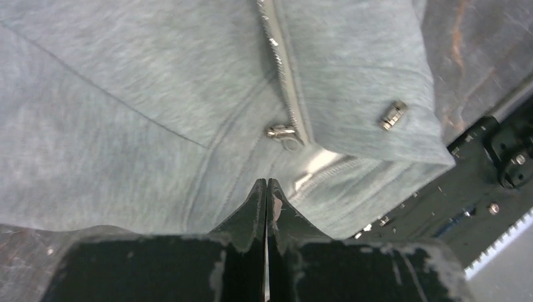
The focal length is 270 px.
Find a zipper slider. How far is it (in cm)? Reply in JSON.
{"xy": [282, 133], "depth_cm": 21.8}
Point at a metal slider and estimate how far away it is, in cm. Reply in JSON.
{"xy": [396, 109], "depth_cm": 19.2}
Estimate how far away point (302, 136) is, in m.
0.22
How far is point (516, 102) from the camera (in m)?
0.28
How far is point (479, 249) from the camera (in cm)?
28.6
